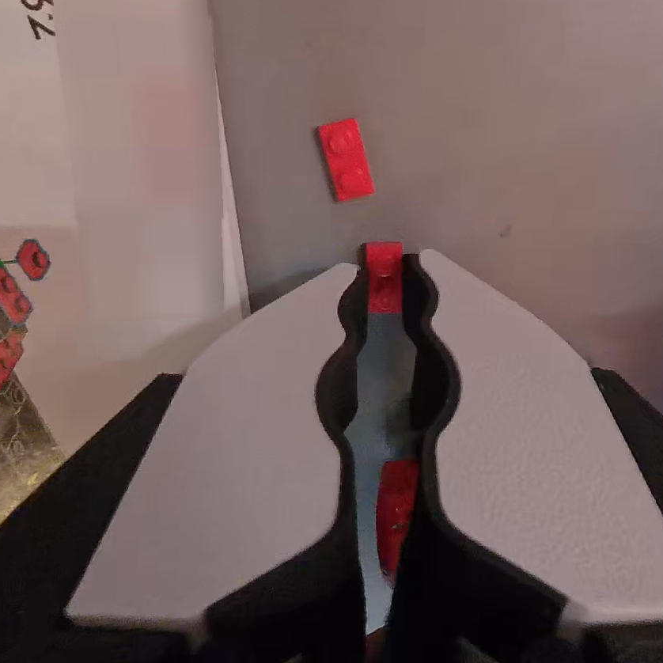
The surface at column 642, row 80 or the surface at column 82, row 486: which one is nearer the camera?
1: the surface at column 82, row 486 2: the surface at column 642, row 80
1
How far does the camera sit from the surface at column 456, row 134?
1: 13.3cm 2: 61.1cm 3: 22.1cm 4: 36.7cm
1
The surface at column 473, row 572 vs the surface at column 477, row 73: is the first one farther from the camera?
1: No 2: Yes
1
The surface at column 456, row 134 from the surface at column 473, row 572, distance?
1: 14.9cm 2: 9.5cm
2
